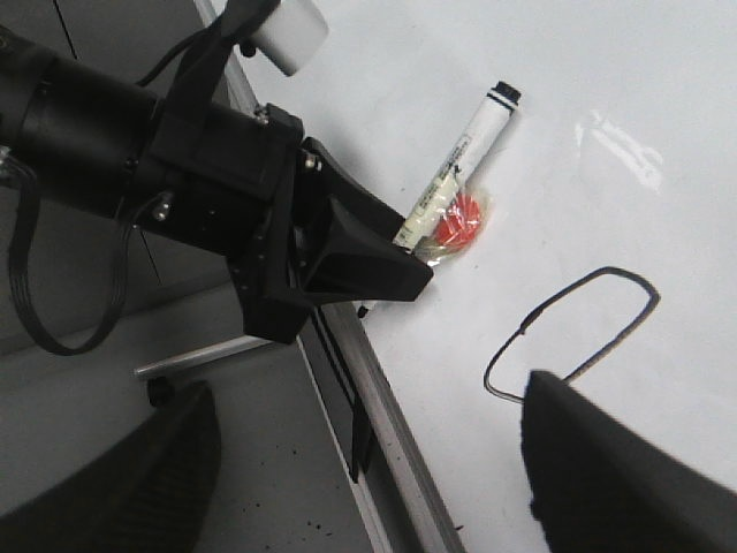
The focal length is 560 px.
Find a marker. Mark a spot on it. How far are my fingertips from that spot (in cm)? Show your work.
Where the fingertips would meet: at (376, 417), depth ~ 11.7 cm
Marker: at (500, 103), depth ~ 26.0 cm
Forward = object depth - fingertip depth = 26.0 - 11.7 = 14.3 cm
Right of the fingertips ~ 5.8 cm
Down from the fingertips ~ -10.6 cm
Distance = sqrt(forward**2 + right**2 + down**2) = sqrt(14.3**2 + 5.8**2 + (-10.6)**2) = 18.7 cm
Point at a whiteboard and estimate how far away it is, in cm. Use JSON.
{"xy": [613, 166], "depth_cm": 23.5}
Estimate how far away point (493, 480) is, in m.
0.252
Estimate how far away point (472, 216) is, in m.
0.277
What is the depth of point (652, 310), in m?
0.215
